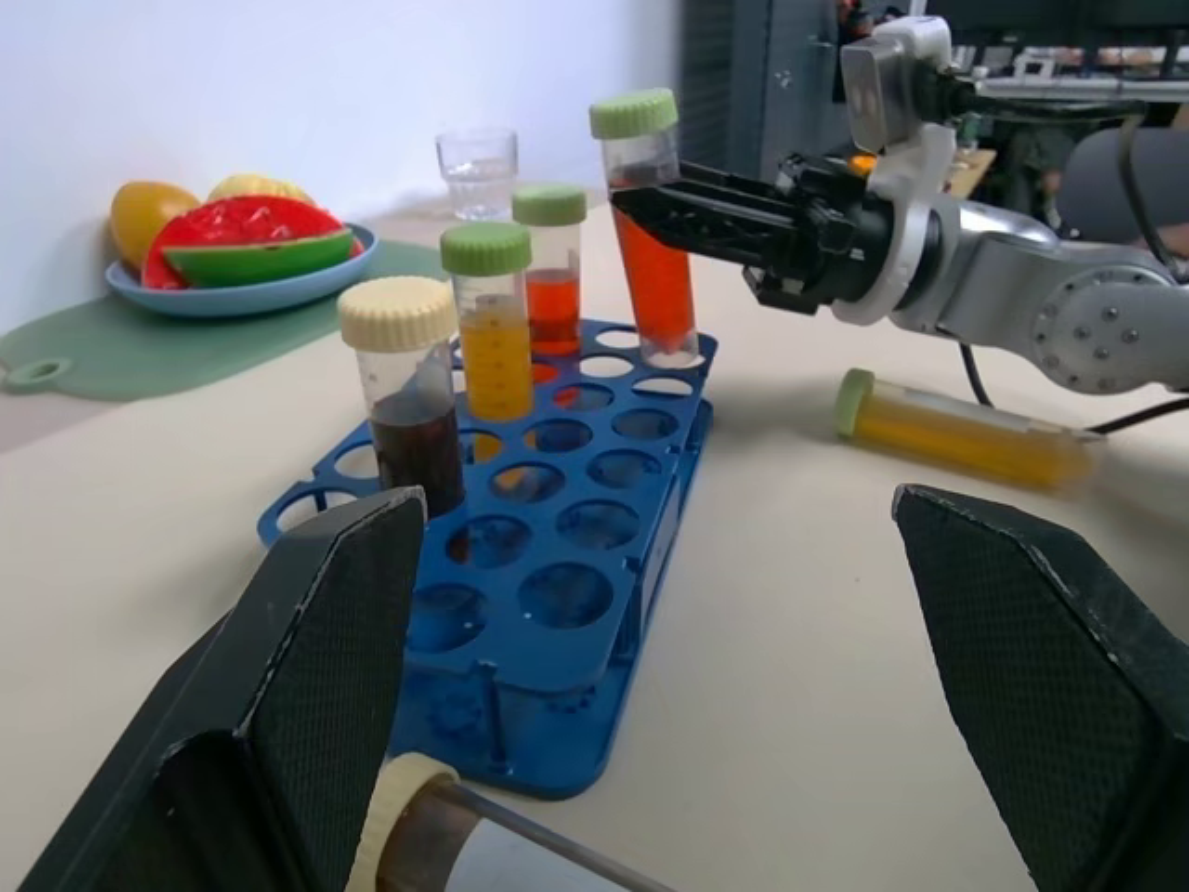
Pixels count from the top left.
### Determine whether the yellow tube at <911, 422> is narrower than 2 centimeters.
No.

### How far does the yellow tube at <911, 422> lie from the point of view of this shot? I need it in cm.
Approximately 35.5 centimeters.

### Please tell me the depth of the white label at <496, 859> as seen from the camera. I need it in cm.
Approximately 16.5 centimeters.

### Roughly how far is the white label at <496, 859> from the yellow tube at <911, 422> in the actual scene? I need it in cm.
Approximately 28.0 centimeters.

